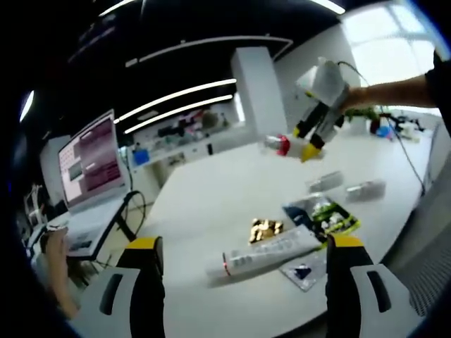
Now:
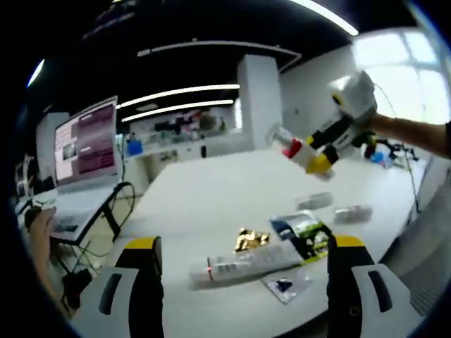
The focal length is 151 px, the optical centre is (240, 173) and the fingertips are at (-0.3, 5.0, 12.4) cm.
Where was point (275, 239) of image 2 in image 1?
[290, 225]
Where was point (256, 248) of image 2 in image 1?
[270, 237]
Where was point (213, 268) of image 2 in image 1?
[229, 263]
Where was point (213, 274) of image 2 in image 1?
[230, 269]
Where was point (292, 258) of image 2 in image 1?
[308, 243]
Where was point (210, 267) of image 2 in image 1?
[226, 262]
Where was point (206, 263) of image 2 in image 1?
[221, 259]
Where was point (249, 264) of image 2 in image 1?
[265, 254]
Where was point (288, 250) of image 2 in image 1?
[303, 235]
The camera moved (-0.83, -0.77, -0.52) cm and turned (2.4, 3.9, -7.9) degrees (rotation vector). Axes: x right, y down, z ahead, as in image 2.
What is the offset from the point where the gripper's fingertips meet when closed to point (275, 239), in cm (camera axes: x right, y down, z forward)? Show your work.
Same point in image 1: (290, 225)
Lens distortion: small
With the camera's turn undone = (290, 225) rotated by (-2.4, -3.9, 7.9) degrees = (272, 237)
Disparity in x = 272 - 275 = -3 px, too small to triangulate
Depth by eye ~ 28.0 cm
Right of the camera ~ 7.1 cm
Down from the camera ~ 13.2 cm
Offset = (right, down, depth) - fingertips = (7.1, 13.2, 28.0) - (-0.3, 5.0, 12.4) = (7.4, 8.2, 15.6) cm
Between the fingers? no
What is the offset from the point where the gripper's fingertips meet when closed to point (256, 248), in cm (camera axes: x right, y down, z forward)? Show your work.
Same point in image 1: (270, 237)
Lens distortion: small
With the camera's turn undone = (270, 237) rotated by (-2.4, -3.9, 7.9) degrees = (250, 247)
Disparity in x = 250 - 256 = -6 px, too small to triangulate
Depth by eye ~ 25.3 cm
Right of the camera ~ 2.8 cm
Down from the camera ~ 13.7 cm
Offset = (right, down, depth) - fingertips = (2.8, 13.7, 25.3) - (-0.3, 5.0, 12.4) = (3.1, 8.7, 12.9) cm
Between the fingers? no
